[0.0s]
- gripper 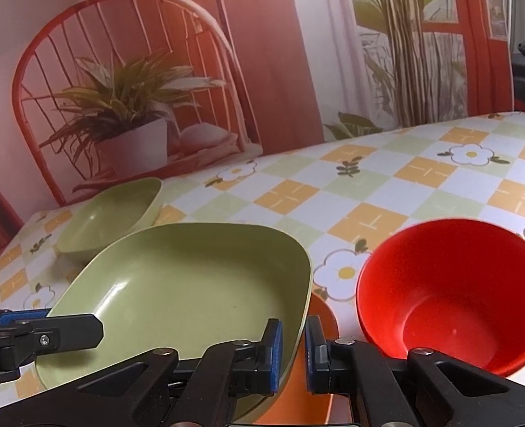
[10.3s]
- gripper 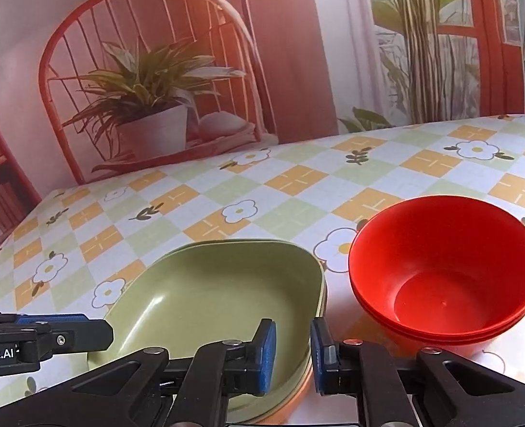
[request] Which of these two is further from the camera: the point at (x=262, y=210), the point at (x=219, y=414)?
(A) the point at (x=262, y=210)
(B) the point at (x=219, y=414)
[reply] A
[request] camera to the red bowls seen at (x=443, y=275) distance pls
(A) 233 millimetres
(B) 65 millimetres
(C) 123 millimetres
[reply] A
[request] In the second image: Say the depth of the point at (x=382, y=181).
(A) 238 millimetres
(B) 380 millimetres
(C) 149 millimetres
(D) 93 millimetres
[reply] B
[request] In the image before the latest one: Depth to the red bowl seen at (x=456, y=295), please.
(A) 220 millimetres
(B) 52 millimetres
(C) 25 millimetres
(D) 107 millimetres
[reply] A
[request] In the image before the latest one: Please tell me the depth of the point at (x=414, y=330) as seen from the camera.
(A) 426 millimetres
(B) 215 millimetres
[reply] B
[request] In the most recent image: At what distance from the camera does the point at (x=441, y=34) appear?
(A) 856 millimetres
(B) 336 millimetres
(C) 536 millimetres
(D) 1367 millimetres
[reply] C
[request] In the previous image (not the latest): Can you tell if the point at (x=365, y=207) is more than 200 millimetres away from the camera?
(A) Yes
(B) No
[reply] A
